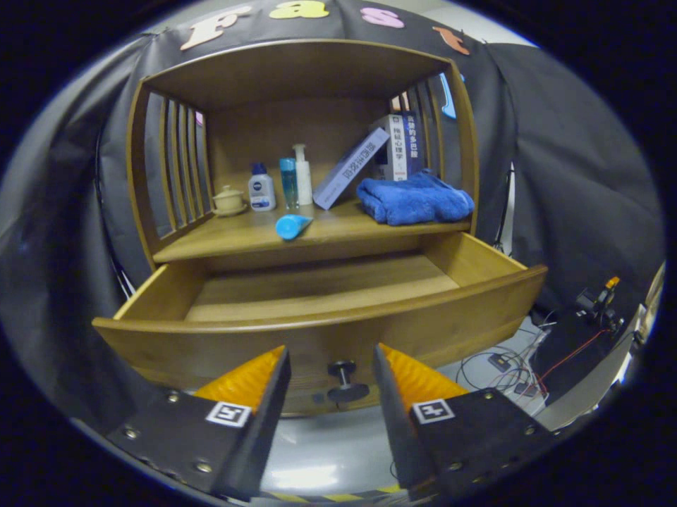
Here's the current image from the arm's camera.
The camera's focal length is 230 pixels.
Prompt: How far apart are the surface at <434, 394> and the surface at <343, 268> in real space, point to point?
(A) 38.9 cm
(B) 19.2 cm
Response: A

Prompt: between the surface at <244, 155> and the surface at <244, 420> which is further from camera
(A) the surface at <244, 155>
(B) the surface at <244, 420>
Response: A

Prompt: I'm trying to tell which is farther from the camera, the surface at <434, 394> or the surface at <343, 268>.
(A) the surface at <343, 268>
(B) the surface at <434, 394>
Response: A

